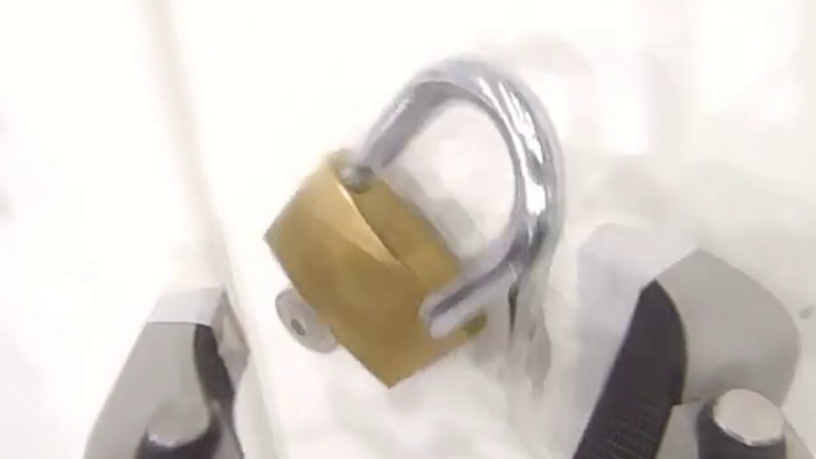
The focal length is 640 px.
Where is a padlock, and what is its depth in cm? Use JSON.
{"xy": [383, 289], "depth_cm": 12.8}
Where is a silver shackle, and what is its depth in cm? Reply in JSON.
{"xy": [513, 265], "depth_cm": 12.1}
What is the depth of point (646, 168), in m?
0.109
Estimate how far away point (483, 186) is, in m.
0.124
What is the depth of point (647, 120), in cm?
10.6
